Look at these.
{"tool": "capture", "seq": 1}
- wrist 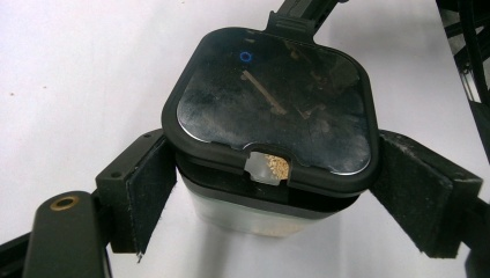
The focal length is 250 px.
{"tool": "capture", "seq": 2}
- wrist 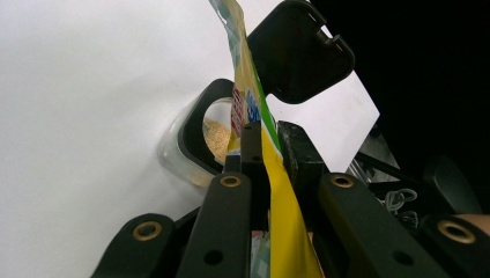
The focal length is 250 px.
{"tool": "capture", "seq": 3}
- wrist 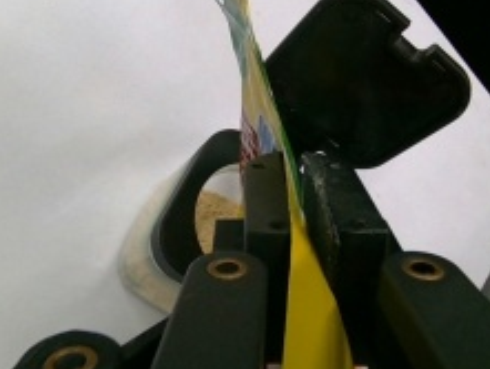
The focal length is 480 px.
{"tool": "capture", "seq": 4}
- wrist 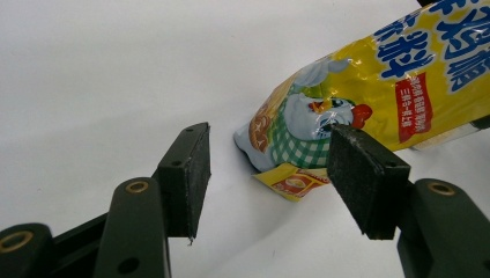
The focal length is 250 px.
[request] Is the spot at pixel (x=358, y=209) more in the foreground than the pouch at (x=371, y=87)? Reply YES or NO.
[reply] YES
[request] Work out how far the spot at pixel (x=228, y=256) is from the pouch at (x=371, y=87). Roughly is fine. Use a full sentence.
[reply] distance from the spot at pixel (x=228, y=256) to the pouch at (x=371, y=87) is roughly 131 mm
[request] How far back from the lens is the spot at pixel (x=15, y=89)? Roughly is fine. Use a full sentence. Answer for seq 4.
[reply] The spot at pixel (x=15, y=89) has a depth from the camera of 148 mm.
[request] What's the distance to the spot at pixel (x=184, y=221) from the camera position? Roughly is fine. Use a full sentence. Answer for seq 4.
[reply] The range from the camera to the spot at pixel (x=184, y=221) is 77 mm.
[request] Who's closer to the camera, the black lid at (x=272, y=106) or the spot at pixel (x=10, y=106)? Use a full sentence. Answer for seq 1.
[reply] Of the black lid at (x=272, y=106) and the spot at pixel (x=10, y=106), the camera is closer to the black lid at (x=272, y=106).
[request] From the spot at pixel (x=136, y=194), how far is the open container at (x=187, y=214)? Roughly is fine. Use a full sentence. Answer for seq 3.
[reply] The Euclidean distance from the spot at pixel (x=136, y=194) to the open container at (x=187, y=214) measures 85 mm.
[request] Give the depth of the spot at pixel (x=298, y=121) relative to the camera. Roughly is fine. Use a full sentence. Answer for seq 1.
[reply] The z-distance from the camera to the spot at pixel (x=298, y=121) is 82 mm.
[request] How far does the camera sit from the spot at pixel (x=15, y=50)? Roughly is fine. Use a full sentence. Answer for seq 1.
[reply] In camera coordinates, the spot at pixel (x=15, y=50) has a depth of 209 mm.
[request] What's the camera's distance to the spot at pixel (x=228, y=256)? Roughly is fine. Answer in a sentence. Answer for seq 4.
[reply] The distance between the camera and the spot at pixel (x=228, y=256) comes out to 162 mm.
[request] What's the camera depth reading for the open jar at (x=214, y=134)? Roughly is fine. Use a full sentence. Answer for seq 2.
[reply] The camera is separated from the open jar at (x=214, y=134) by 276 mm.
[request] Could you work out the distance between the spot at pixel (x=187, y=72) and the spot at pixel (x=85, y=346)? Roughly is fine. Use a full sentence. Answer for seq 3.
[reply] The spot at pixel (x=85, y=346) lies at a distance from the spot at pixel (x=187, y=72) of about 273 mm.
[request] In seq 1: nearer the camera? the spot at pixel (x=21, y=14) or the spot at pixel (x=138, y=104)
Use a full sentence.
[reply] The spot at pixel (x=21, y=14) and the spot at pixel (x=138, y=104) differ in depth, and the closer of them is the spot at pixel (x=138, y=104).
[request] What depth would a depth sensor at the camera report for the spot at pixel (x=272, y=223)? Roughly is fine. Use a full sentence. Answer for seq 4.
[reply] The z-distance from the camera to the spot at pixel (x=272, y=223) is 185 mm.
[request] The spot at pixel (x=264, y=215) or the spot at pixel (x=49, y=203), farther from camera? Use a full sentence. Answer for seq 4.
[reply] Between the spot at pixel (x=264, y=215) and the spot at pixel (x=49, y=203), the more distant from the lens is the spot at pixel (x=264, y=215).
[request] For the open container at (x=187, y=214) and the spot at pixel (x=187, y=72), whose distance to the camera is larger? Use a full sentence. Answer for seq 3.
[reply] Between the open container at (x=187, y=214) and the spot at pixel (x=187, y=72), the one lying at greater depth is the spot at pixel (x=187, y=72).
